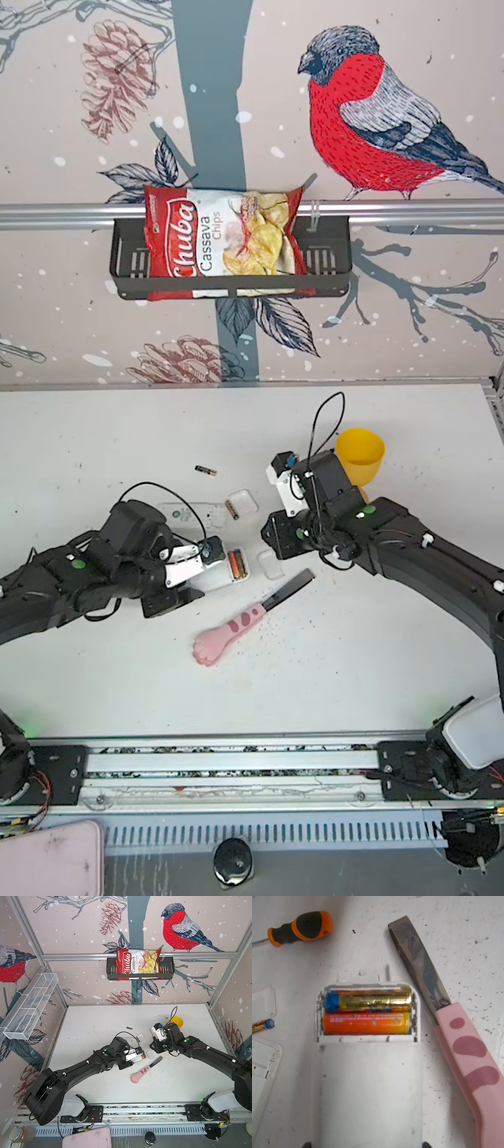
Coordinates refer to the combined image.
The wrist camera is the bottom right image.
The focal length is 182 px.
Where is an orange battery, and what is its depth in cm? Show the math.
Pixel: (365, 1024)
Edge pixels: (323, 1024), (410, 1023)
Size in the image = √((410 - 323)² + (1024 - 1023)²) = 87 px
Actual size ≈ 4.3 cm
Distance from the camera = focal length · actual size / size in the image = 182 · 4.3 / 87 = 9.0 cm
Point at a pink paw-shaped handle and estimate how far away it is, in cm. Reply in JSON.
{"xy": [480, 1079], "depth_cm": 12.8}
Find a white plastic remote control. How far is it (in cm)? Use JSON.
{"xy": [368, 1090], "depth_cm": 8.2}
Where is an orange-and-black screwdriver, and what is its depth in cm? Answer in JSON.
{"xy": [301, 928], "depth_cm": 20.2}
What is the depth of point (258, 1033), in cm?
21.5
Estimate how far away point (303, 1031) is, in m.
0.20
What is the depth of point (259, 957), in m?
0.24
